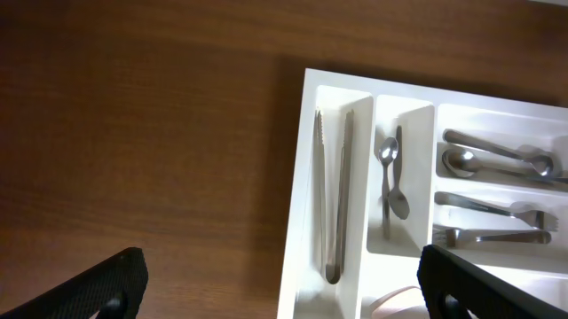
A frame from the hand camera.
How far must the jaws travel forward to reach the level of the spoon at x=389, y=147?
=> Roughly 297 millimetres
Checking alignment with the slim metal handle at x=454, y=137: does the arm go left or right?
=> Right
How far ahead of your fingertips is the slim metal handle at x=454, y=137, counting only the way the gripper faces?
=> Roughly 319 millimetres
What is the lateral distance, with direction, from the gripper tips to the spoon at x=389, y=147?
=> 145 millimetres to the right
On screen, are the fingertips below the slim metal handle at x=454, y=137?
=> Yes
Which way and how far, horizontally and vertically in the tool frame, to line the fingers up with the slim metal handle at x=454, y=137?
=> 247 millimetres to the right, 82 millimetres down
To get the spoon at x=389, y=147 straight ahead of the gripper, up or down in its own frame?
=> Down
